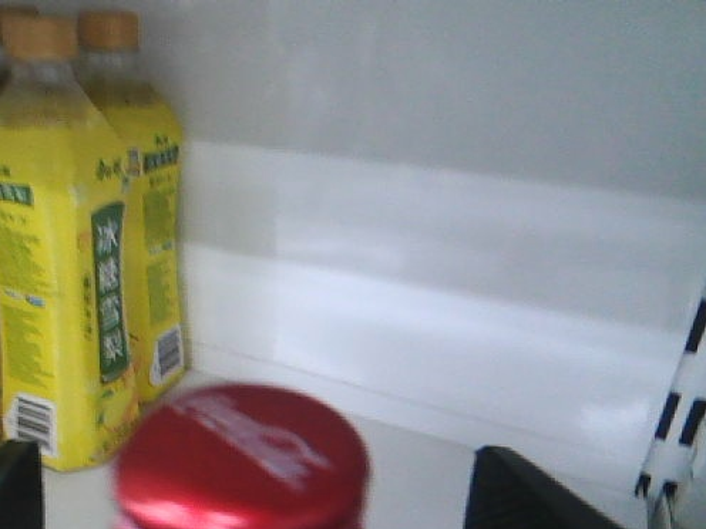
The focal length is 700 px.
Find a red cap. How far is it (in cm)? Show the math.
Position in the image: (241, 479)
Edge pixels: (123, 515), (359, 515)
Span in pixels = 359 - 123 = 236 px
Actual span ≈ 2.9 cm
Distance from the camera = focal length × actual span / span in pixels = 700 × 2.9 / 236 = 8.6 cm
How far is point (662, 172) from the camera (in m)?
0.305
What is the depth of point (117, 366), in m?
0.361
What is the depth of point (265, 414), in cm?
9.8
